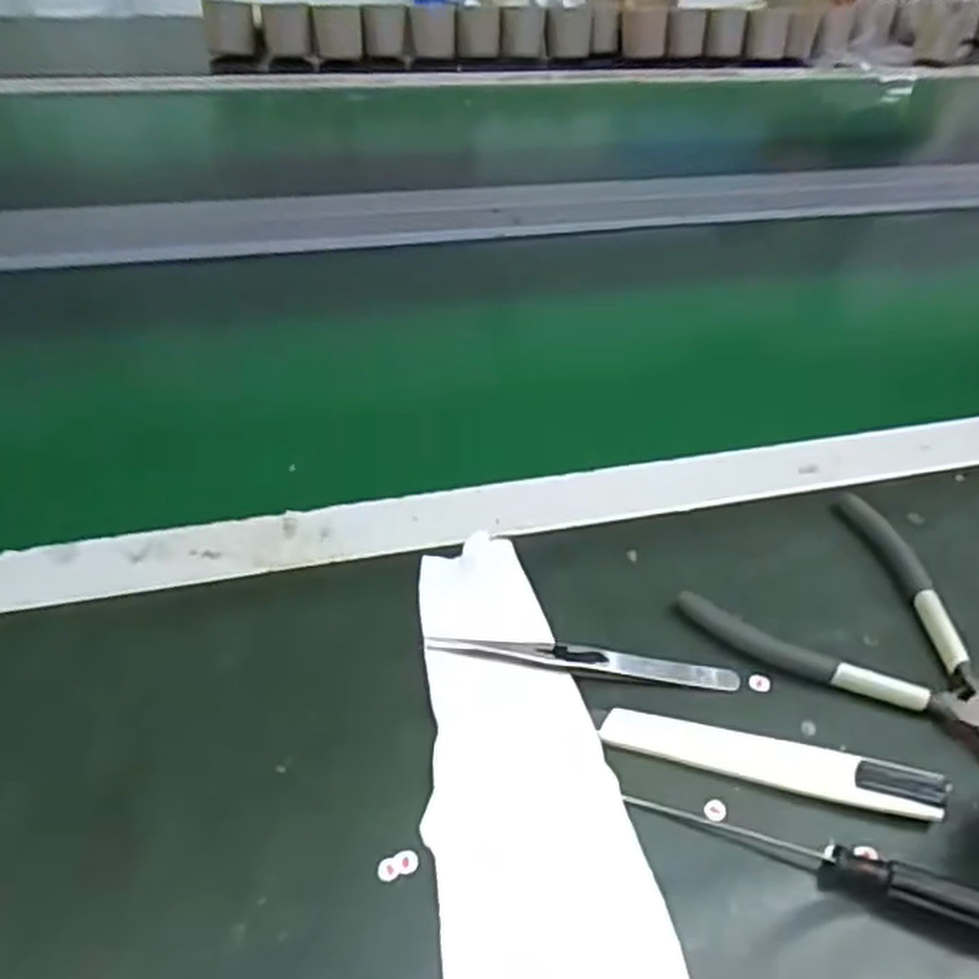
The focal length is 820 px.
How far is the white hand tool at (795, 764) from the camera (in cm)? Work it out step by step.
Edge pixels: (600, 725), (948, 802)
Real size across the view ≈ 13.7 cm
Apparent size = sqrt((948 - 600)^2 + (802 - 725)^2) = 356 px
Depth = focal length * real size / apparent size = 820 * 13.7 / 356 = 31.6 cm
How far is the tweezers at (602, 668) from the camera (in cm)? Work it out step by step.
Edge pixels: (426, 639), (741, 682)
Real size across the view ≈ 13.2 cm
Apparent size = sqrt((741 - 426)^2 + (682 - 639)^2) = 318 px
Depth = focal length * real size / apparent size = 820 * 13.2 / 318 = 34.0 cm
